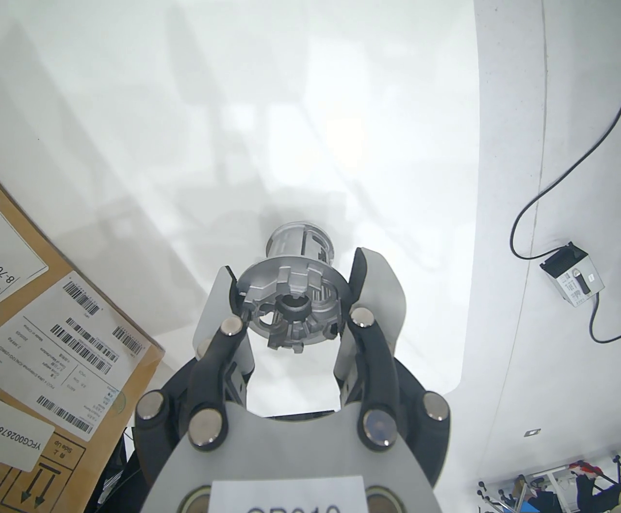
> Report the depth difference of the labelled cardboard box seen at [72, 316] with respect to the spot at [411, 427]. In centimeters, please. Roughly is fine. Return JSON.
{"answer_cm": 12}
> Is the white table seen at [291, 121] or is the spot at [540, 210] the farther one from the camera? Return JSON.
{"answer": "spot at [540, 210]"}
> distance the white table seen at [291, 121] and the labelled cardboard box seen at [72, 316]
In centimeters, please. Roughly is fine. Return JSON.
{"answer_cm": 23}
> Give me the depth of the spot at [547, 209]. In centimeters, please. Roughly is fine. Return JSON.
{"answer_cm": 76}
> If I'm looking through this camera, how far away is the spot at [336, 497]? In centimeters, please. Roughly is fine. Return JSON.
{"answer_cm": 4}
